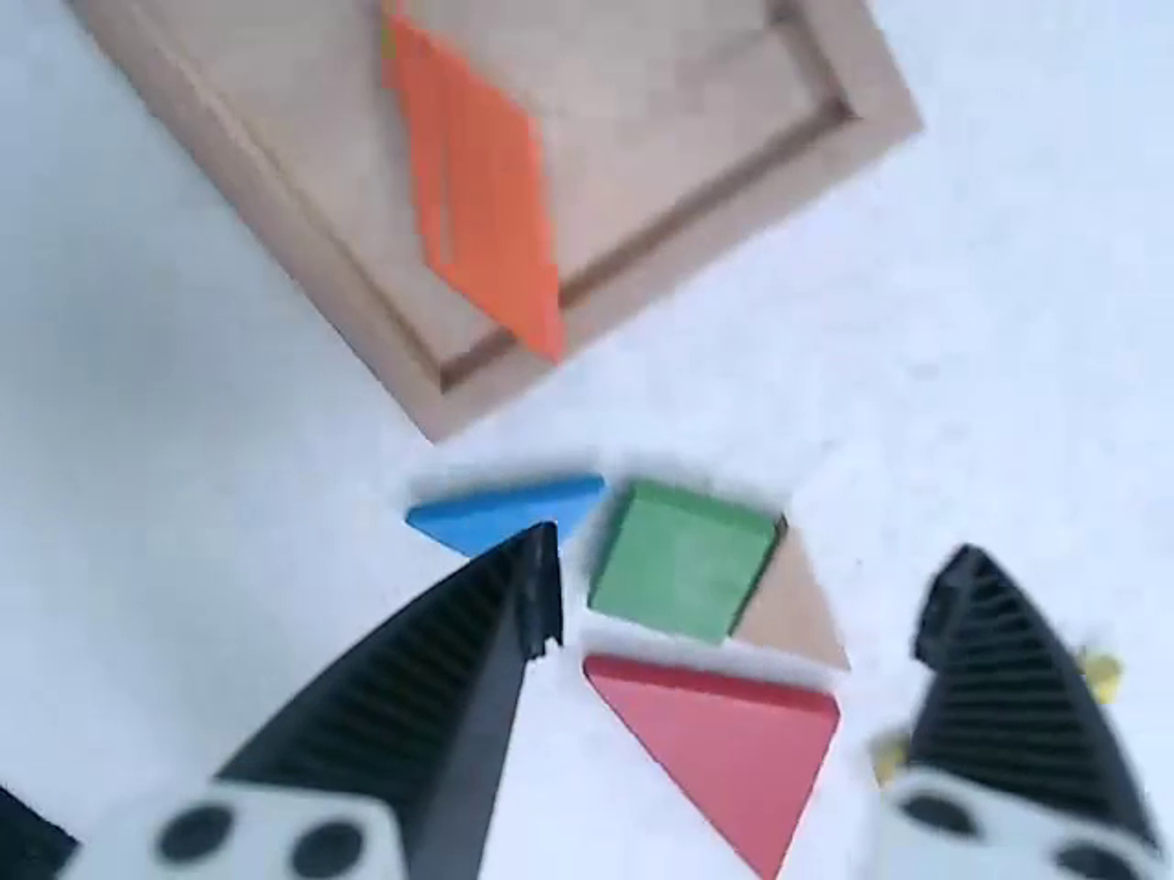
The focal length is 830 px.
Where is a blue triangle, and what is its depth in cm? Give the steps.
Position in the image: (501, 512)
Edges: (419, 530), (601, 500)
Size in the image = √((601 − 419)² + (530 − 500)²) = 184 px
True size ≈ 4.4 cm
Depth = focal length × true size / size in the image = 830 × 4.4 / 184 = 19.8 cm
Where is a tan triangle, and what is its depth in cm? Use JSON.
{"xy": [795, 615], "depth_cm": 21.3}
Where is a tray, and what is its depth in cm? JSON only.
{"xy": [863, 92], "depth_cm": 16.3}
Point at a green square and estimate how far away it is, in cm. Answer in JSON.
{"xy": [683, 561], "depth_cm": 19.8}
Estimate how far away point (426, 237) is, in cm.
17.5
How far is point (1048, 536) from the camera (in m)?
0.205
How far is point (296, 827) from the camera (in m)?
0.072
